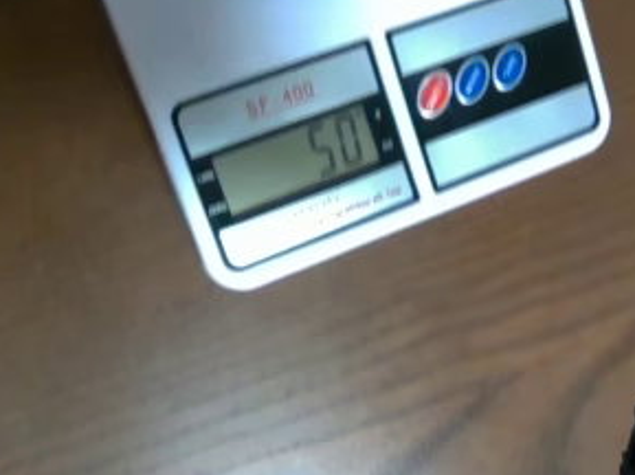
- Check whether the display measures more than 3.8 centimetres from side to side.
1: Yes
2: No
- 2
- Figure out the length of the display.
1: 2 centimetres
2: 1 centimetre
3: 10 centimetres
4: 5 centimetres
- 4
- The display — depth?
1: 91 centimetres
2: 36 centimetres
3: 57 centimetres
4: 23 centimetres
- 4
